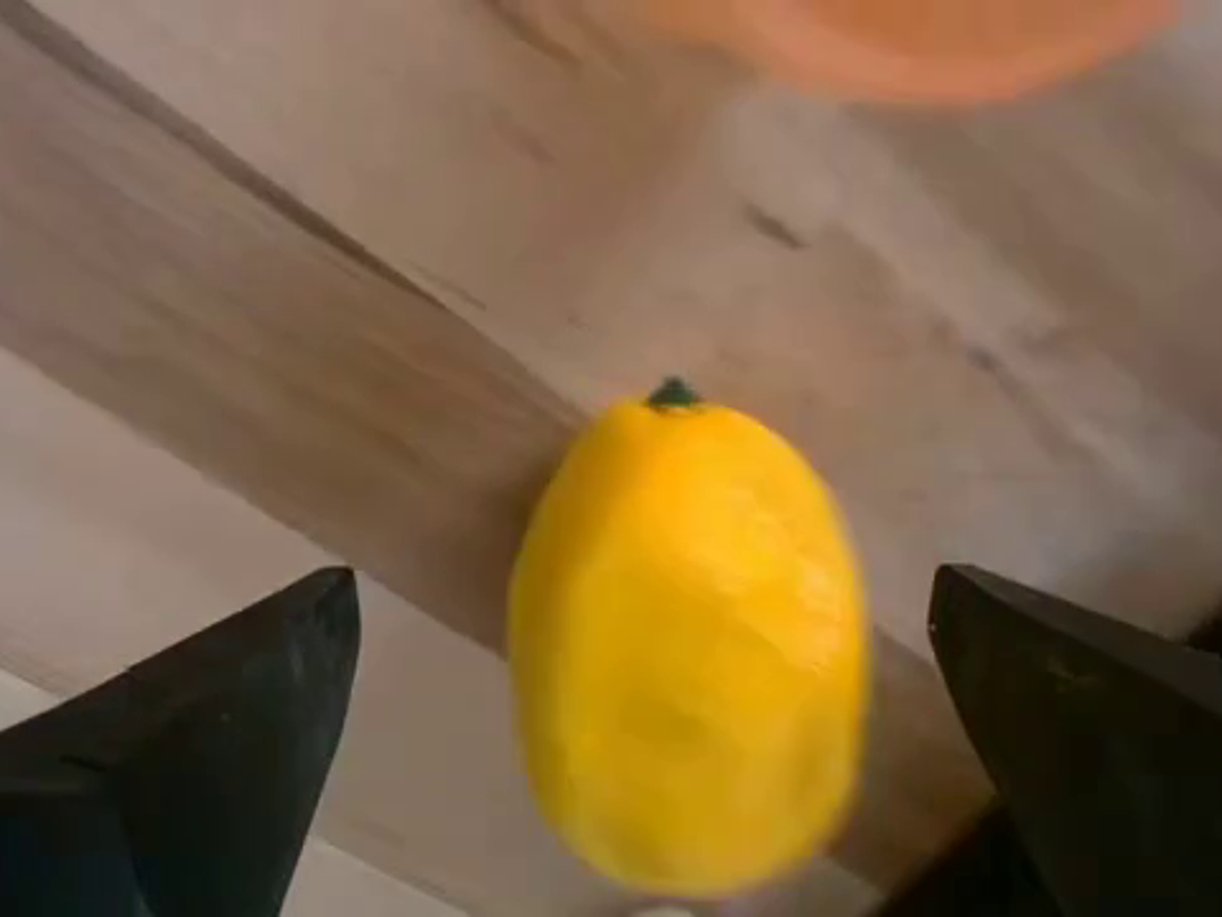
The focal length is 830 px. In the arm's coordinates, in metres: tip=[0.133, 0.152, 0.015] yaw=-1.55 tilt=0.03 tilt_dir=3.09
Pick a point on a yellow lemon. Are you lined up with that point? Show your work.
Yellow lemon: pixel (693, 648)
Going straight down, the gripper lands at: (663, 600)
Gap right in the picture: about 0.002 m
Gap up in the picture: about 0.001 m
Picture right, in the arm's axes = (cos(yaw), sin(yaw)) = (cos(-1.55), sin(-1.55)) = (0.021, -1.000)
Picture up, in the arm's axes = (-sin(yaw), cos(yaw)) = (1.000, 0.021)
Move = gap right * picture right + gap up * picture up = 0.002 * (0.021, -1.000) + 0.001 * (1.000, 0.021) = (0.001, -0.002) m
New position = tip + move = (0.133, 0.152) + (0.001, -0.002) = (0.134, 0.150) m
Length of the move = sqrt(0.001^2 + (-0.002)^2) = 0.002 m
Lined up (within 0.02 m)? 0.002 < 0.02, so yes
